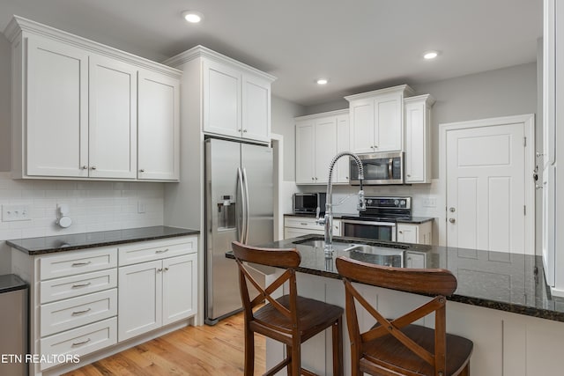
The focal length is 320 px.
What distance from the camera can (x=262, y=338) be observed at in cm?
281

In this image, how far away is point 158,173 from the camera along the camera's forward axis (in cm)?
304

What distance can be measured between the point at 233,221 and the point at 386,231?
1.85 metres

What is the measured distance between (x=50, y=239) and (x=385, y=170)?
12.0 feet

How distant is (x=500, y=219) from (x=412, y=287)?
3.40 metres

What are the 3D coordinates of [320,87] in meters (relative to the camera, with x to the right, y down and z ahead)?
(0.54, -1.41, 4.56)

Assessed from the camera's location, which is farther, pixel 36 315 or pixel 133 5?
pixel 133 5

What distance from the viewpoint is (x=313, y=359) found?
1.83m

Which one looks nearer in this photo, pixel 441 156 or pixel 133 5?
pixel 133 5

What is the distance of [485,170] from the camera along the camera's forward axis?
3863 mm

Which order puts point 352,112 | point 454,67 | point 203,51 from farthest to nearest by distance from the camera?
point 352,112 > point 454,67 > point 203,51

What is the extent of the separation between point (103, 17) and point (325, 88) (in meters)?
2.86

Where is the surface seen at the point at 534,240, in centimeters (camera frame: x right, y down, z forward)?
(277, 58, 355)

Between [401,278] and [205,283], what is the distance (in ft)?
7.85

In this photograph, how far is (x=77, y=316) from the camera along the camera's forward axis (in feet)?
7.47

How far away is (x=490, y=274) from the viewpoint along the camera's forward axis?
55.1 inches

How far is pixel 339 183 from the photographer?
4.78 meters

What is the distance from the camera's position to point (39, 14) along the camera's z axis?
8.37 ft

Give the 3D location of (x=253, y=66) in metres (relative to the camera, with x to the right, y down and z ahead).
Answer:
(-0.33, -1.41, 3.76)

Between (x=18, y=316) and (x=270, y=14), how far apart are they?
282cm

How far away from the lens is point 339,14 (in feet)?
8.71

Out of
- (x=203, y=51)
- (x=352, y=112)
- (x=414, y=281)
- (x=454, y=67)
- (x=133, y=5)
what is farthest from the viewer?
(x=352, y=112)

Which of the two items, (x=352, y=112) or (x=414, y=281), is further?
(x=352, y=112)
